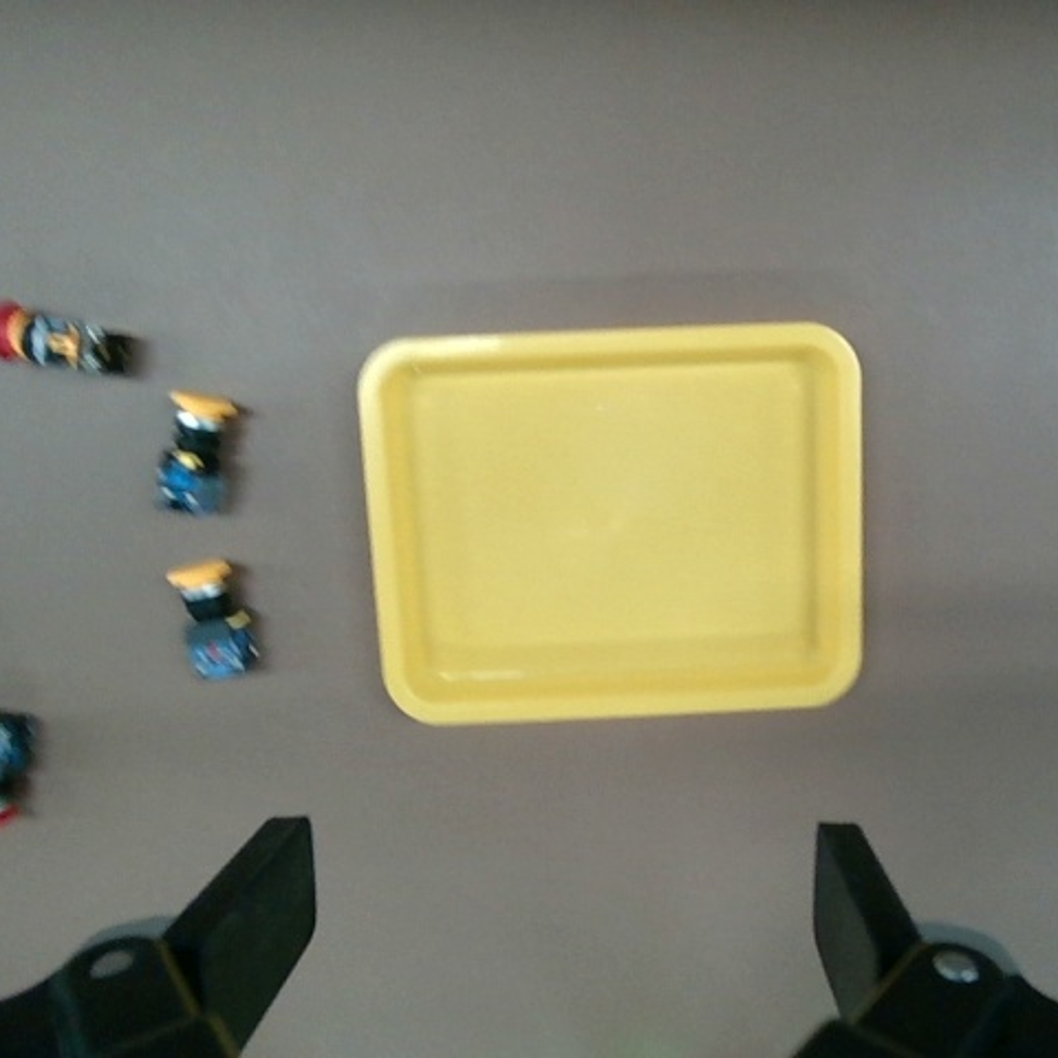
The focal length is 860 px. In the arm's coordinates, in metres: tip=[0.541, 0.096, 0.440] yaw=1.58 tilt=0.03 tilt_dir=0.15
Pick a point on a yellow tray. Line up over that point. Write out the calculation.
Yellow tray: pixel (613, 516)
Going straight down, the gripper lands at: (607, 525)
Offset right in the picture ~ 0.005 m
Offset up in the picture ~ 0.006 m
Picture right, in the arm's axes = (cos(yaw), sin(yaw)) = (cos(1.58), sin(1.58)) = (-0.009, 1.000)
Picture up, in the arm's axes = (-sin(yaw), cos(yaw)) = (-1.000, -0.009)
Move = offset right * picture right + offset up * picture up = 0.005 * (-0.009, 1.000) + 0.006 * (-1.000, -0.009) = (-0.006, 0.005) m
Goal = tip + move = (0.541, 0.096) + (-0.006, 0.005) = (0.535, 0.101) m
Distance to move = sqrt((-0.006)**2 + 0.005**2) = 0.008 m
Lined up before moving (within 0.02 m)? 0.008 < 0.02, so yes
